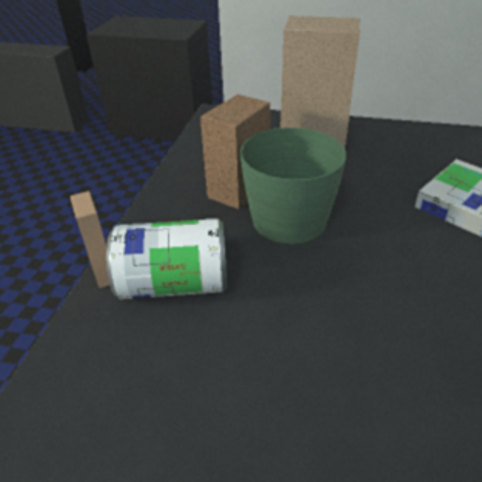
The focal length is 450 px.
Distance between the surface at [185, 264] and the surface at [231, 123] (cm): 18 cm
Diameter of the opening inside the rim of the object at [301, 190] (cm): 11 cm
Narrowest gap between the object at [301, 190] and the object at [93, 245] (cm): 16 cm
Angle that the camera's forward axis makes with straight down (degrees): 49°
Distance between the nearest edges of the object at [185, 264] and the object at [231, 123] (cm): 9 cm
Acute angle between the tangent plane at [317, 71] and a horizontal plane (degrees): 90°
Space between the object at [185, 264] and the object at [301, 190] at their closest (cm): 5 cm
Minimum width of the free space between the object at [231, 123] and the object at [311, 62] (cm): 6 cm
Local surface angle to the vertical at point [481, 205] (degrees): 89°
